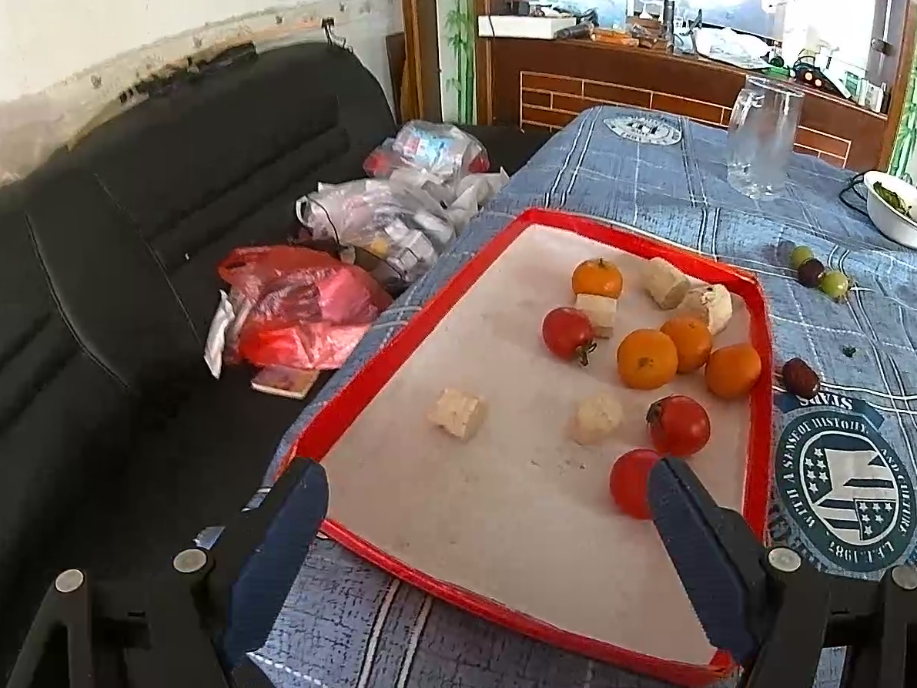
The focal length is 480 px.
In terms of the image's left and right, which way does the tomato seen at (679, 424) go to reach the white bowl seen at (885, 216)?
right
How do I get the red fruit seen at (568, 330) to the location of the white bowl seen at (885, 216)? Answer in camera directions: left/right, up/down, forward/back. Use inches. Count right and down and forward as positive.
(+18.7, -6.0, +6.8)
In terms of the image's left and right, which way does the red-rimmed white tray seen at (508, 525) go to reach the tomato seen at (679, 424)?
right
